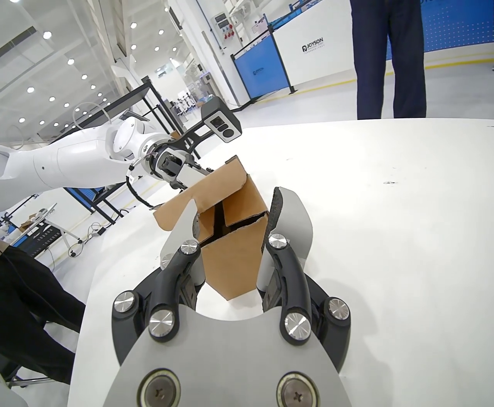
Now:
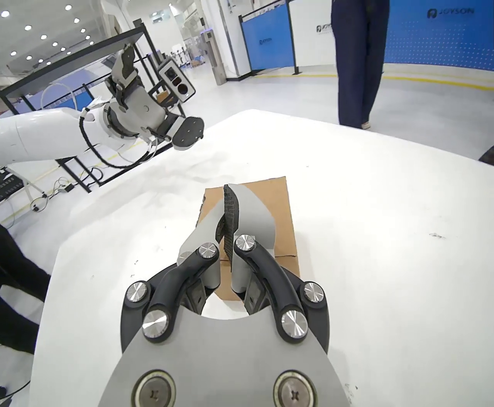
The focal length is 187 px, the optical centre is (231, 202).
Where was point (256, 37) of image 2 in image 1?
[249, 70]
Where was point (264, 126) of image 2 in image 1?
[254, 139]
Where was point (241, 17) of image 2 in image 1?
[232, 55]
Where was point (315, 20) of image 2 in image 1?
[299, 42]
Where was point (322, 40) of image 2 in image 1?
[309, 57]
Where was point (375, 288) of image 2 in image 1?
[338, 231]
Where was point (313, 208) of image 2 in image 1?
[291, 189]
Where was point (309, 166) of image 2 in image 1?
[289, 159]
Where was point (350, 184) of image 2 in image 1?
[320, 164]
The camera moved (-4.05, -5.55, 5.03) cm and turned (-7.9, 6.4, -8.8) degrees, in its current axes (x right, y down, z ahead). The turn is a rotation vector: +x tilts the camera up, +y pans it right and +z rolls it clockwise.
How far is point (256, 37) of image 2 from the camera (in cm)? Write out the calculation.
In image 1: (249, 70)
Lens distortion: too large to triangulate
Estimated depth ≈ 323.2 cm
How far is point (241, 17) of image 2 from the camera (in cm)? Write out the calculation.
In image 1: (232, 55)
Lens distortion: too large to triangulate
Estimated depth ≈ 321.5 cm
